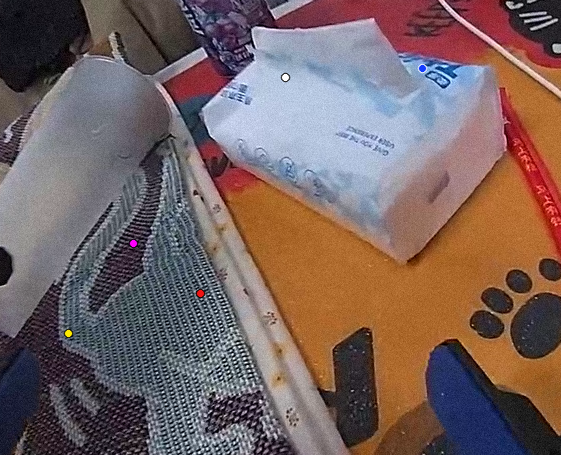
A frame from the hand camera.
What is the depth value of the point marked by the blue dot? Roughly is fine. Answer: Estimated at 19 centimeters.
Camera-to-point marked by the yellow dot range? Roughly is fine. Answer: It's roughly 25 centimeters from the lens.
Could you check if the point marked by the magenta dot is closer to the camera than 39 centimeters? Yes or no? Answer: yes
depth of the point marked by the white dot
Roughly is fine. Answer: Approximately 23 centimeters.
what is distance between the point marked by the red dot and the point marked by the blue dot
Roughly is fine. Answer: Estimated: 15 centimeters.
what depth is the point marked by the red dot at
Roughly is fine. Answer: Depth: 24 centimeters.
